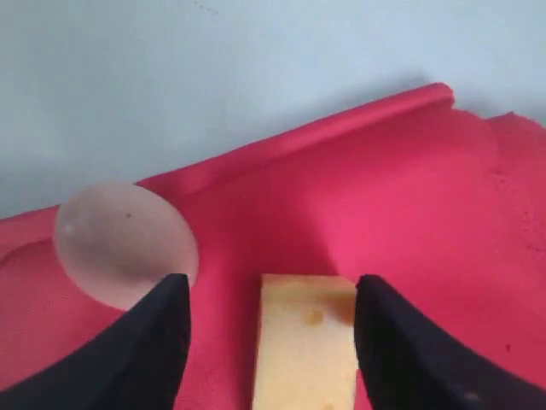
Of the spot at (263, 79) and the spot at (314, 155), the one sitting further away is the spot at (263, 79).
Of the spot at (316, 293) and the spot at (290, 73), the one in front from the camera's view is the spot at (316, 293).
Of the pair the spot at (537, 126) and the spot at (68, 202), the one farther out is the spot at (537, 126).
